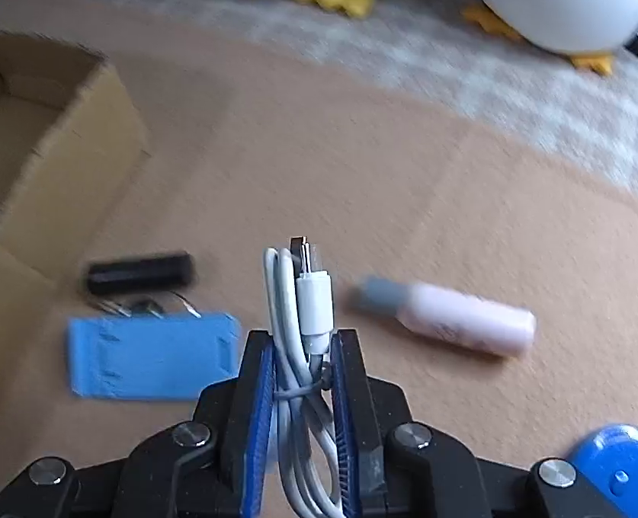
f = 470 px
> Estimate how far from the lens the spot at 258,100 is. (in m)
about 0.256 m
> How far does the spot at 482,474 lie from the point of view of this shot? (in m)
about 0.073 m
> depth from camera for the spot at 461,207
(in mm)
about 218 mm
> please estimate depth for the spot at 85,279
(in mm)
about 202 mm
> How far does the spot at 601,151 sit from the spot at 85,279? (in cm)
about 27.8 cm
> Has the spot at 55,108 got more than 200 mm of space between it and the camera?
yep
